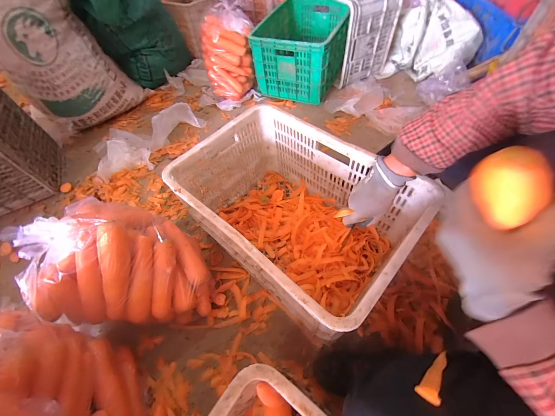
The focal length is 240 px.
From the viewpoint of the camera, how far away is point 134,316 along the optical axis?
1.648 ft

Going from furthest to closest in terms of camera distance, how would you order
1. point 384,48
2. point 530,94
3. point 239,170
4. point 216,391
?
point 384,48 > point 239,170 > point 216,391 > point 530,94

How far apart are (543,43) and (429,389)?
0.38 metres

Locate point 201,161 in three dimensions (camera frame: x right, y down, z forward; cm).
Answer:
(-20.0, -12.1, 62.4)

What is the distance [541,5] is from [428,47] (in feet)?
1.77

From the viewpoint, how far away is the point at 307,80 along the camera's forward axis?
1.04 metres

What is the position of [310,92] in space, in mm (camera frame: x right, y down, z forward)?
(149, -520, 1072)

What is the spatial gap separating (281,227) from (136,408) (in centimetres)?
52.1

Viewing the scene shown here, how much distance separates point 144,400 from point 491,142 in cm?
80.4

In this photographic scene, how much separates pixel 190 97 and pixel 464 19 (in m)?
1.24

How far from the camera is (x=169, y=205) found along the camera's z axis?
2.747 feet

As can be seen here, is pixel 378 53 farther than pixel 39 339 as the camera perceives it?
Yes

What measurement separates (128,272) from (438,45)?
141.8cm

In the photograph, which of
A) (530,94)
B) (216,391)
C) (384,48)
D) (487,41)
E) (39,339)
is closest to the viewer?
(530,94)

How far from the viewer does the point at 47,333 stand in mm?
393

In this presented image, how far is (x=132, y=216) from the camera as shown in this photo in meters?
0.54

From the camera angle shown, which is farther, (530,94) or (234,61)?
(234,61)

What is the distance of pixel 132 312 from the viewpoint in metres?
0.50

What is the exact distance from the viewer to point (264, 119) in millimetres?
711

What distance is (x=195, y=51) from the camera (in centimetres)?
142.3

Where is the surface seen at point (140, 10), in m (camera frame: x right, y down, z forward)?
(-0.603, -0.870, 1.049)

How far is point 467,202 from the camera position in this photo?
0.23 meters
